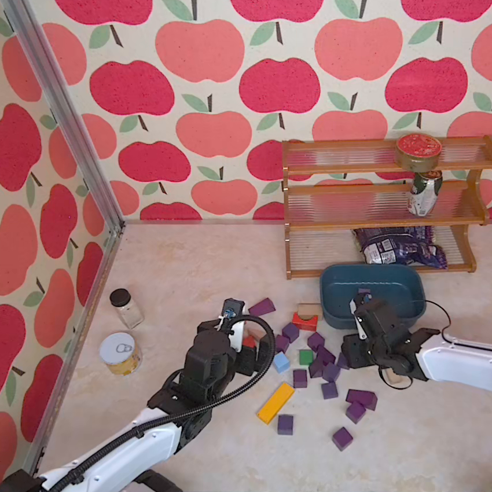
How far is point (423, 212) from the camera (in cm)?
101.3
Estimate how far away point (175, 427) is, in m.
0.585
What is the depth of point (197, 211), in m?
1.246
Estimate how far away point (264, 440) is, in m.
0.852
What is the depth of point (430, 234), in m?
1.167
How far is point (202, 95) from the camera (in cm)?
97.6
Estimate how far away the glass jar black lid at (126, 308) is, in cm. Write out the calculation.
Actual span ≈ 10.7 cm
Edges: (115, 288), (137, 327)
Span in the image = sqrt((137 - 115)^2 + (327 - 288)^2) = 45 px
Focal length ≈ 420 px
Distance = focal length * actual span / span in the image = 420 * 10.7 / 45 = 99.9 cm
